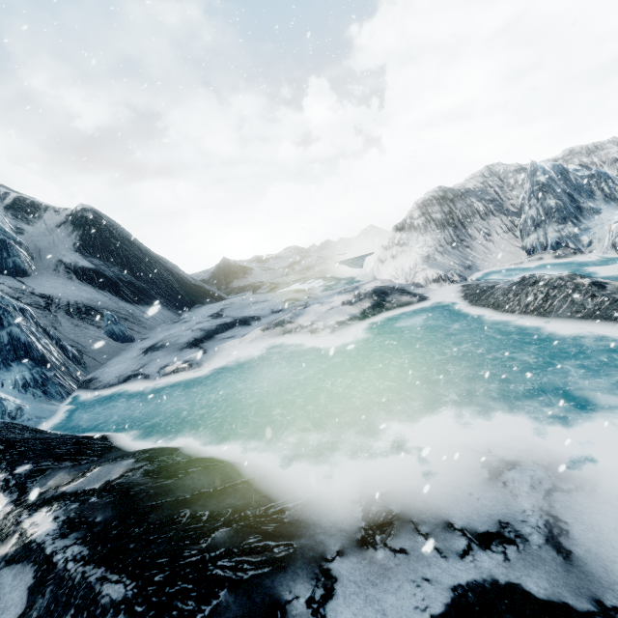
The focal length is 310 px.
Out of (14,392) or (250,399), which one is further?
(14,392)

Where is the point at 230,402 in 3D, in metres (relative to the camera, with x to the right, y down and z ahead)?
(-2.38, 2.82, 9.34)

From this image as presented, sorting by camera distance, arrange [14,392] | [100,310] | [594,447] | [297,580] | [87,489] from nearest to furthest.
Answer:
[297,580], [594,447], [87,489], [14,392], [100,310]

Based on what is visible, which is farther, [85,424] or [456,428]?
[85,424]

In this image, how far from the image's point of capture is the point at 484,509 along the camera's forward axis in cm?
397

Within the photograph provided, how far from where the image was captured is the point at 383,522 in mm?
4082

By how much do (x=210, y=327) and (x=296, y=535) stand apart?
1318 centimetres

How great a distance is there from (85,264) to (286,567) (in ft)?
81.5

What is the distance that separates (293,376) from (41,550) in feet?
22.5

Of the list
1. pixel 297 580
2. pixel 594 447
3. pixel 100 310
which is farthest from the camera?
pixel 100 310

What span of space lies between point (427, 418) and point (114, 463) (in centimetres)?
633

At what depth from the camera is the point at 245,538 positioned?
155 inches

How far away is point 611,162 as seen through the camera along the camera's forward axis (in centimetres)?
2052

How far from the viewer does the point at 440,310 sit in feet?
41.7

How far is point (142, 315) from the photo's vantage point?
20.6 meters

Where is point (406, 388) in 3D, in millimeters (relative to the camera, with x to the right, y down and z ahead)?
(2432, 1996, 7742)

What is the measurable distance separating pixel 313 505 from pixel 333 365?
5.55m

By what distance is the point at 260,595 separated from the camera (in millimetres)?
3293

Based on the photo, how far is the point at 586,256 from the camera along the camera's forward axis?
48.3 ft

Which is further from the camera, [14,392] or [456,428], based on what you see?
[14,392]

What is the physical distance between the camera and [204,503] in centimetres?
478

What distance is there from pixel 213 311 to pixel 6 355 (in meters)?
11.2

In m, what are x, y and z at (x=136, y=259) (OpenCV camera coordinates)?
(-14.04, -4.05, 25.17)
